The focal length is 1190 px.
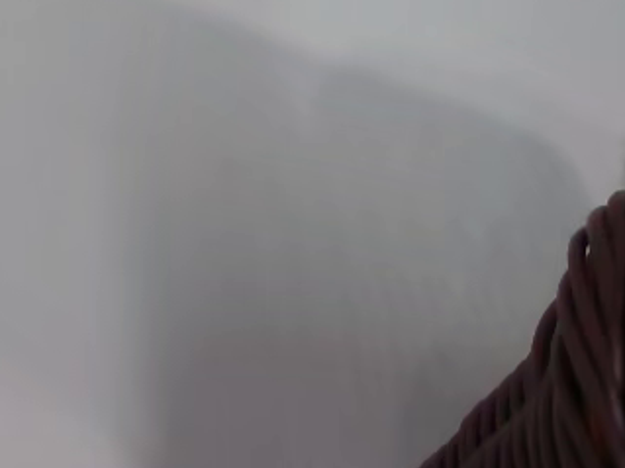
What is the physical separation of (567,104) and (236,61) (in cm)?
16.0

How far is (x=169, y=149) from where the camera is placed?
30.9cm

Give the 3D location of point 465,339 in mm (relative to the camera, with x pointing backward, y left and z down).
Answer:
(-356, -46, 32)

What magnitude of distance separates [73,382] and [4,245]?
34mm

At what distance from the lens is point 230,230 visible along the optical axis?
0.31m

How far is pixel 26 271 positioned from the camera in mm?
268

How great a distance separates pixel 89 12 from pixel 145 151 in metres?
0.04

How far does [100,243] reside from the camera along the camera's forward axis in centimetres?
28.4

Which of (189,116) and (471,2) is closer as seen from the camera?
(189,116)

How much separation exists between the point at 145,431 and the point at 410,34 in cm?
18.5

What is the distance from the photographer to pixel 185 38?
329 mm

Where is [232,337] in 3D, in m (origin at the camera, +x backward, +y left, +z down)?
(-0.298, 0.020, 0.026)

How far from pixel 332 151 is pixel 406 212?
3.1 centimetres

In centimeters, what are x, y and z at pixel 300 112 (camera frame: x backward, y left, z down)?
(-34.8, 0.3, -3.6)

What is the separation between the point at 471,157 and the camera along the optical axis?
39.5cm

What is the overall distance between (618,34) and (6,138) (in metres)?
0.30

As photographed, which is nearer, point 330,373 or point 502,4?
point 330,373

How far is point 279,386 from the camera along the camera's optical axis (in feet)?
0.99

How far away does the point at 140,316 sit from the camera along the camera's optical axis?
283 millimetres

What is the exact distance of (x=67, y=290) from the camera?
10.74 inches

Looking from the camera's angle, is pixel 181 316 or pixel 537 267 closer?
pixel 181 316
